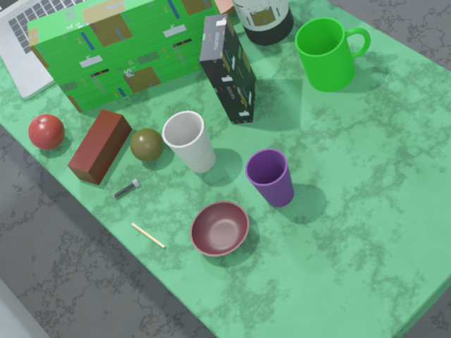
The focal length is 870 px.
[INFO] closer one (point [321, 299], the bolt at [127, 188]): point [321, 299]
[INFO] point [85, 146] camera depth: 146 centimeters
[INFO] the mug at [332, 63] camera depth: 136 centimeters
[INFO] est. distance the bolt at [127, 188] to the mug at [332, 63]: 39 centimeters
